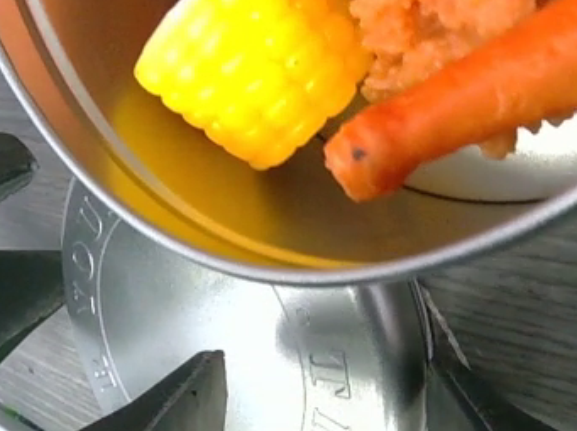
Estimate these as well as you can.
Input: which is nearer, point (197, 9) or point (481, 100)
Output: Of point (481, 100) and point (197, 9), the one nearer the lens is point (481, 100).
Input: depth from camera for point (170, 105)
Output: The depth of point (170, 105) is 0.121 meters.
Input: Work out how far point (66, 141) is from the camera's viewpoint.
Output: From the look of it, point (66, 141) is 0.113 meters from the camera.
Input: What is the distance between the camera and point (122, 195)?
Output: Point (122, 195) lies at roughly 0.108 meters from the camera.
